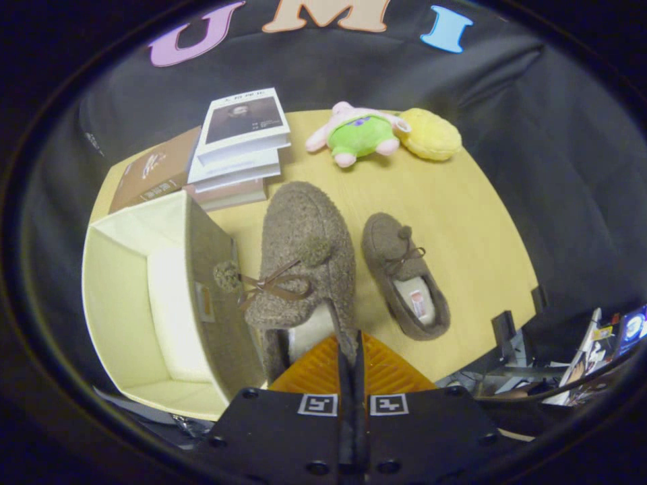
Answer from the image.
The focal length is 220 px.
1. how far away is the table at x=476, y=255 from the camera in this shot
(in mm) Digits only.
367
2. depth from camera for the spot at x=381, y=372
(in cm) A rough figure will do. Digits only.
8
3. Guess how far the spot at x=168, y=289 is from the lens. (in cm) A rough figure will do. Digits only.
29
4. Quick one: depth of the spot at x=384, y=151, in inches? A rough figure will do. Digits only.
15
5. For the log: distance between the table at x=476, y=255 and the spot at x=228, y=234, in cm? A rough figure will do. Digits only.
46
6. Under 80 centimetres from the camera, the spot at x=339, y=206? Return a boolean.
true
